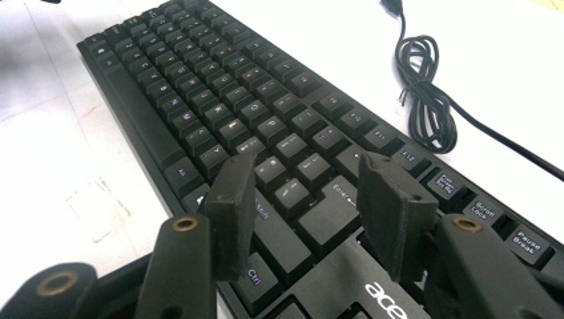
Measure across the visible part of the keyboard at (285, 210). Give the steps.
Actual size ≈ 12.8 cm
Endpoints: (224, 299), (359, 106)
Apparent size = √((359 − 224)² + (299 − 106)²) = 236 px
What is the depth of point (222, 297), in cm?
12.7
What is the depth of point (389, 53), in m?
0.241
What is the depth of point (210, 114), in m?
0.184
